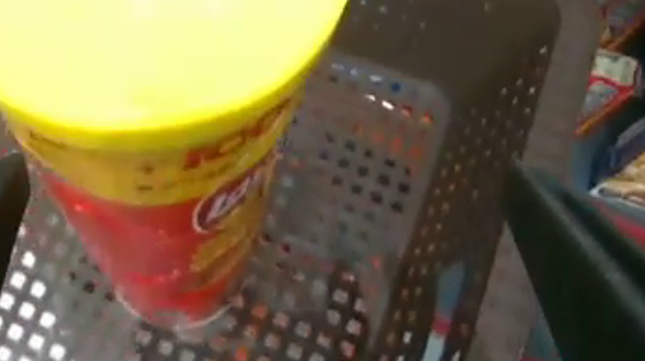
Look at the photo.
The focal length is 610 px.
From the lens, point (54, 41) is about 8 cm away.
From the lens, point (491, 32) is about 30 cm away.
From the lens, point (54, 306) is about 26 cm away.
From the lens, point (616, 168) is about 60 cm away.
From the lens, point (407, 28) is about 31 cm away.
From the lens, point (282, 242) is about 29 cm away.
